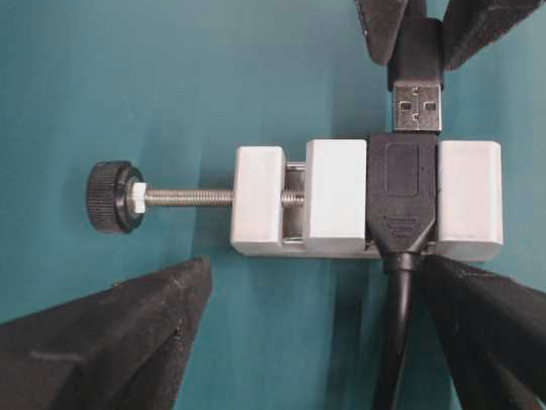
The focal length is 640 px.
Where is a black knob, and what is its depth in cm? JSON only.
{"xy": [110, 182], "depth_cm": 15.3}
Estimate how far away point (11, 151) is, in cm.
18.8
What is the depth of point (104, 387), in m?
0.102
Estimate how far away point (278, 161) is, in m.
0.155
